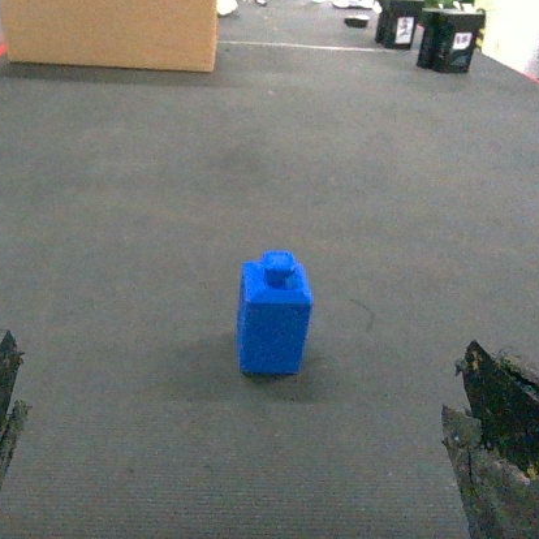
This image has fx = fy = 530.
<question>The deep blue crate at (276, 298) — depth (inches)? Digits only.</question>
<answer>14.1</answer>
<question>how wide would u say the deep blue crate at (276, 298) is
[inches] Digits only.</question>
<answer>1.9</answer>
